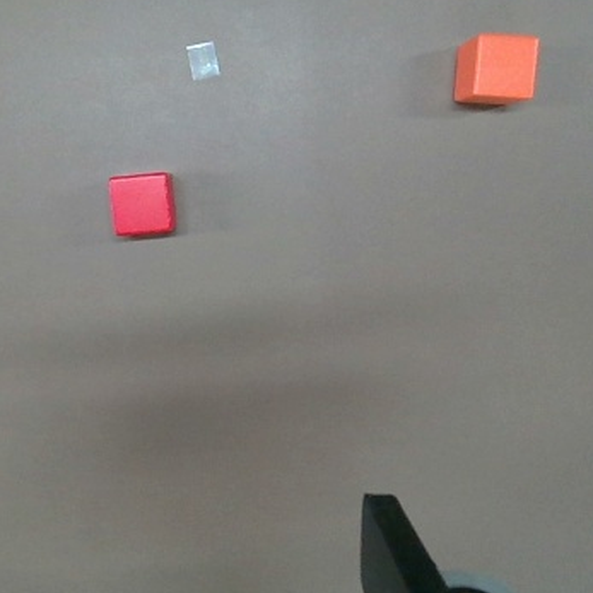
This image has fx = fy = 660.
- Quick one: lateral offset from the jaws to the red block at (142, 199)?
[A] left by 4.7 centimetres [B] right by 4.7 centimetres
- [A] left by 4.7 centimetres
- What vertical jog, in the tool frame, puts the fingertips in line with the red block at (142, 199)?
[A] up by 7.7 centimetres [B] down by 7.7 centimetres
- [A] up by 7.7 centimetres
